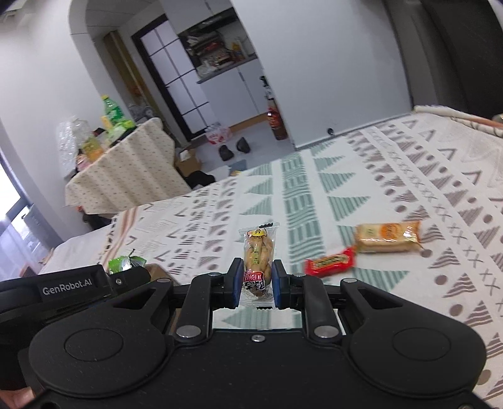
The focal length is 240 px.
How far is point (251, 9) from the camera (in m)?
1.031
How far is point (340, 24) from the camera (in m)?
1.039
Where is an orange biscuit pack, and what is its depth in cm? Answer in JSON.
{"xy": [388, 235], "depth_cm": 27.0}
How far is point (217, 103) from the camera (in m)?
2.543
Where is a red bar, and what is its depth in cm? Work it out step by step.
Position in the image: (330, 261)
Opposite edges: (328, 255), (333, 274)
Size in the image = sqrt((333 - 328)^2 + (274 - 255)^2) = 20 px
Physical size: about 2.6 cm
Depth = focal length * physical size / size in the image = 240 * 2.6 / 20 = 31.2 cm
